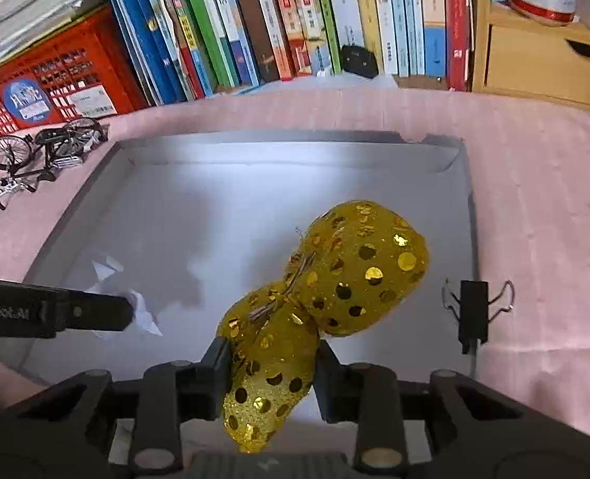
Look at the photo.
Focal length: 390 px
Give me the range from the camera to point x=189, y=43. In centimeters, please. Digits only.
37.3
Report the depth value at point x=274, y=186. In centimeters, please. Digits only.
29.5
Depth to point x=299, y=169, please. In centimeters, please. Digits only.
30.0
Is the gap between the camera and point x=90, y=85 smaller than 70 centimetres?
Yep
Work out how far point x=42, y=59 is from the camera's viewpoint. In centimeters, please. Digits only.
36.2
